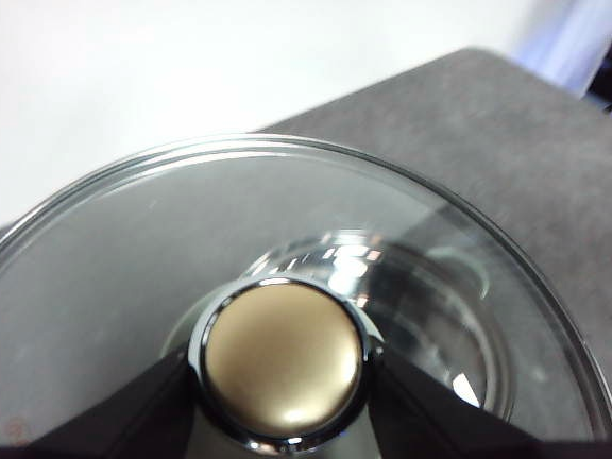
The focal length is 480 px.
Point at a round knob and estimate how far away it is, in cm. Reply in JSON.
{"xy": [284, 355], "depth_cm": 10.6}
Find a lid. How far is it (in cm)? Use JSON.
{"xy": [73, 305], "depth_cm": 55.4}
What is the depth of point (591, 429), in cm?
18.0
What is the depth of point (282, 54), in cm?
72.7
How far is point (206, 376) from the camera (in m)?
0.105
